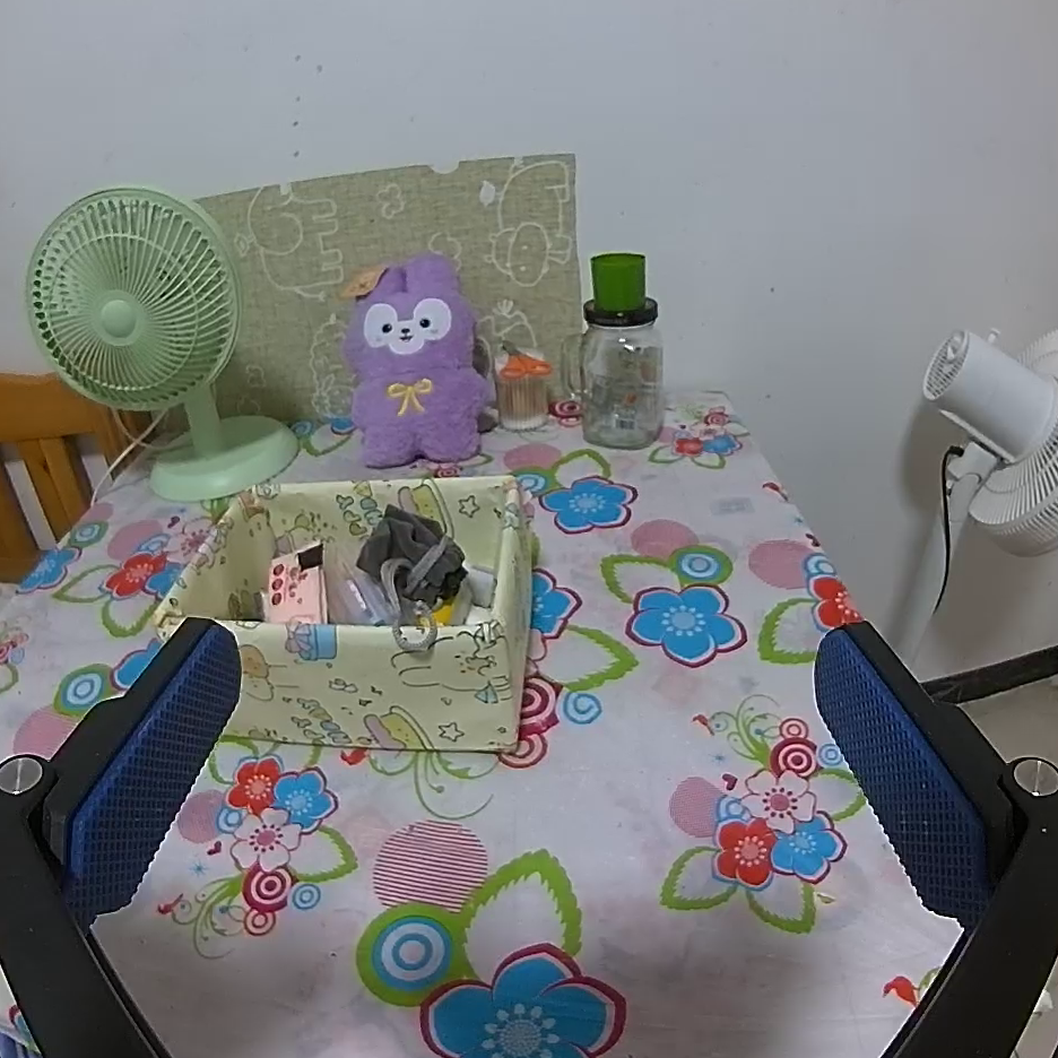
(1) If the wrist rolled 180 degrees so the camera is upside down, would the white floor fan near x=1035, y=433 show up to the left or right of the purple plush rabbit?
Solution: left
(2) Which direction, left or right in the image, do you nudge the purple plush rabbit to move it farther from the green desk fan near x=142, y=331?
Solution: right
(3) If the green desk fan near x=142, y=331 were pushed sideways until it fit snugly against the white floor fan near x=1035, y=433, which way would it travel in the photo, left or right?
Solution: right
